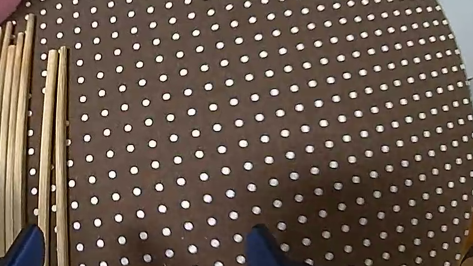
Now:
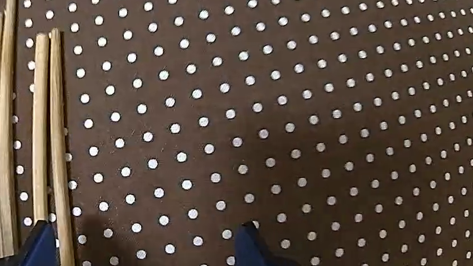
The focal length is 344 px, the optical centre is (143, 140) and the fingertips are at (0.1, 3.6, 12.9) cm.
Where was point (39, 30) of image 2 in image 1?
[51, 46]
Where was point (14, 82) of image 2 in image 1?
[31, 86]
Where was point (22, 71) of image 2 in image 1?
[37, 77]
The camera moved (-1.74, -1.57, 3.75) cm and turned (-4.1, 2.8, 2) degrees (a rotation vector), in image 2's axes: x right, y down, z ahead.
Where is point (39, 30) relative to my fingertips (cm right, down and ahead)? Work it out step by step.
Match in image 1: (51, 46)
Lens distortion: too large to triangulate
Depth ~ 13.7 cm
Right of the camera ~ -4.5 cm
Down from the camera ~ -4.7 cm
Offset = (right, down, depth) - fingertips = (-4.5, -4.7, 13.7) - (0.1, 3.6, 12.9) = (-4.6, -8.3, 0.8) cm
Between the fingers? no
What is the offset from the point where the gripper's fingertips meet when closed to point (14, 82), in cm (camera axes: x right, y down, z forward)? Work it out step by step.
Match in image 1: (31, 86)
Lens distortion: small
Corrected for the turn = (31, 86) rotated by (4.1, -2.8, -2) degrees = (8, 64)
Parallax in y = 64 - 82 = -18 px
Pixels from centre = 64 - 140 = -76 px
Depth = (focal length * move down - pixels from centre * move ahead) / parallax = (344 * (-1.57) - (-76) * 3.75) / (-18) = (-540.08 - (-285)) / (-18) = -255.08 / (-18) = 14.2 cm
Right of the camera ~ -5.7 cm
Down from the camera ~ -2.6 cm
Offset = (right, down, depth) - fingertips = (-5.7, -2.6, 14.2) - (0.1, 3.6, 12.9) = (-5.8, -6.2, 1.3) cm
Between the fingers? no
